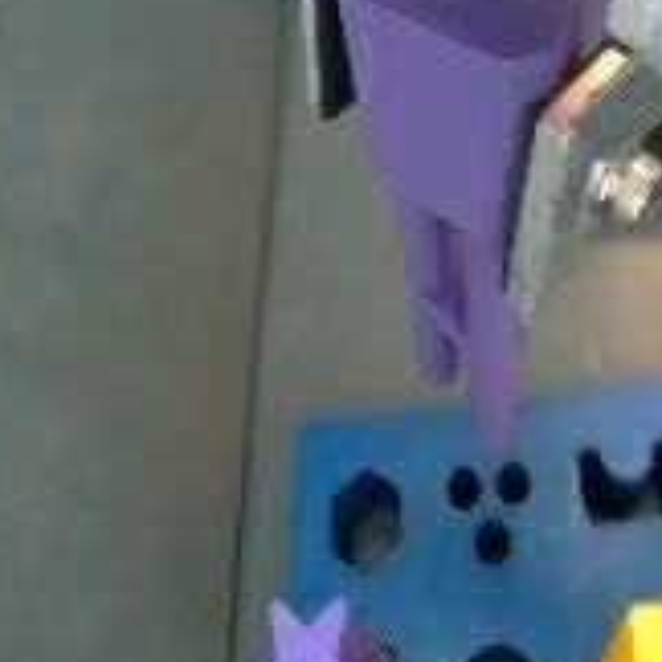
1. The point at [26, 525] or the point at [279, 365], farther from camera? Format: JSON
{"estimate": "point at [279, 365]"}
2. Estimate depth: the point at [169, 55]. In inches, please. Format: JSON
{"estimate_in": 19.4}
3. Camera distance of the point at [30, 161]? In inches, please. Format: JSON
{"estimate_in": 16.0}
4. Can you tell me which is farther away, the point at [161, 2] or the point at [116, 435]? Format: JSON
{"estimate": "point at [161, 2]"}
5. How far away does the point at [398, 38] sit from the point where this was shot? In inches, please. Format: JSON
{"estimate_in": 4.6}
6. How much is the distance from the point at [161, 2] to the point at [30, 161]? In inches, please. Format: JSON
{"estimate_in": 6.3}
